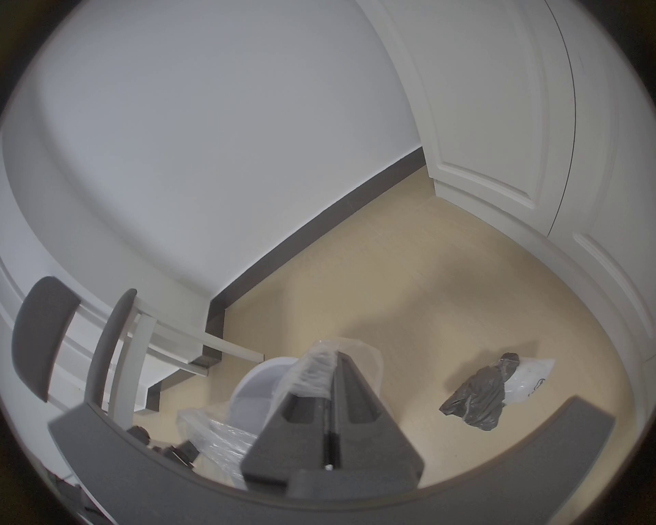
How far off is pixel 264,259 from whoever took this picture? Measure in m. 0.736 m
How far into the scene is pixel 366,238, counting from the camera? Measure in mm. 617 mm
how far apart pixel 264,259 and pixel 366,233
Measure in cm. 43.7 cm
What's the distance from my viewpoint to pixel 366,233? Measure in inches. 24.8 in
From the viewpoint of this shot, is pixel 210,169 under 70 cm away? yes
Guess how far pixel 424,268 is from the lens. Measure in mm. 439 mm
